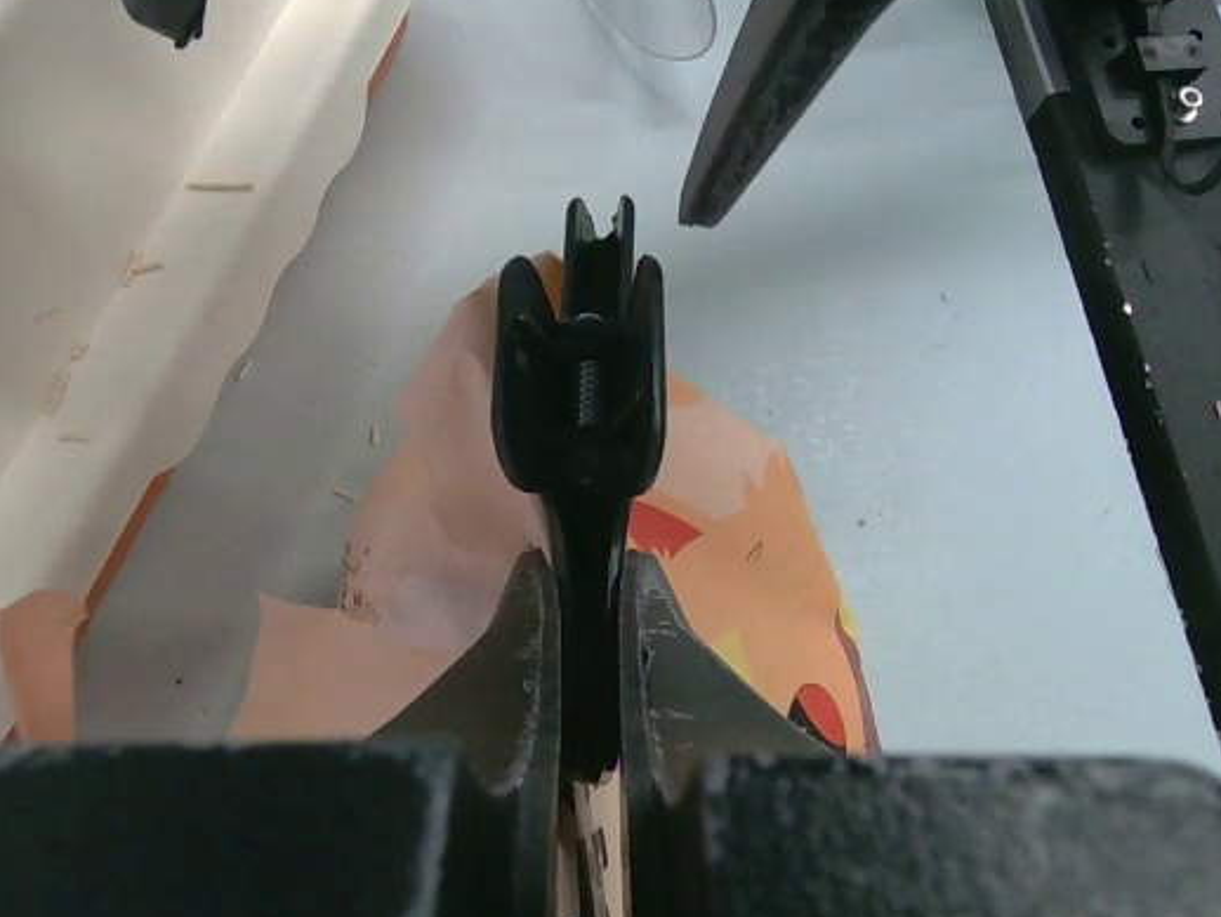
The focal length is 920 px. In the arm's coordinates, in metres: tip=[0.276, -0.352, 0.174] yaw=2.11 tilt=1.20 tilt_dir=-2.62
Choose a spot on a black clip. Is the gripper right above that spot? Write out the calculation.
Black clip: pixel (581, 378)
Going straight down, the gripper lands at: (595, 555)
Gap right in the picture ≈ -0.003 m
Gap up in the picture ≈ 0.024 m
Picture right, in the arm's axes = (cos(yaw), sin(yaw)) = (cos(2.11), sin(2.11)) = (-0.513, 0.858)
Picture up, in the arm's axes = (-sin(yaw), cos(yaw)) = (-0.858, -0.513)
Move = gap right * picture right + gap up * picture up = -0.003 * (-0.513, 0.858) + 0.024 * (-0.858, -0.513) = (-0.019, -0.015) m
Target = tip + move = (0.276, -0.352) + (-0.019, -0.015) = (0.257, -0.367) m
Distance to move = sqrt((-0.019)^2 + (-0.015)^2) = 0.024 m
Lined up (within 0.02 m)? 0.024 >= 0.02, so no
